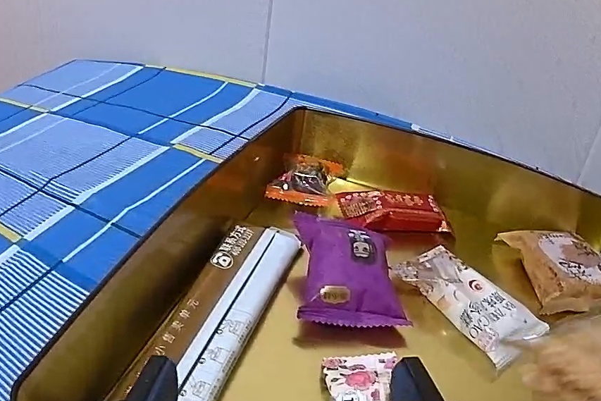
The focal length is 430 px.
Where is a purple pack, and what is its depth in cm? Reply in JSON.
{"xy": [347, 275], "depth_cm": 20.4}
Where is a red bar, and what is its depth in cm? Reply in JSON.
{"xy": [392, 208], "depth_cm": 27.0}
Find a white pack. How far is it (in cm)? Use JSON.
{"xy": [477, 304], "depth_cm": 20.6}
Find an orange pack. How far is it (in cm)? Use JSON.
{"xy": [304, 180], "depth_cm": 27.6}
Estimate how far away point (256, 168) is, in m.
0.27
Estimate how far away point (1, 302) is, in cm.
19.8
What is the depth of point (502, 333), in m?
0.19
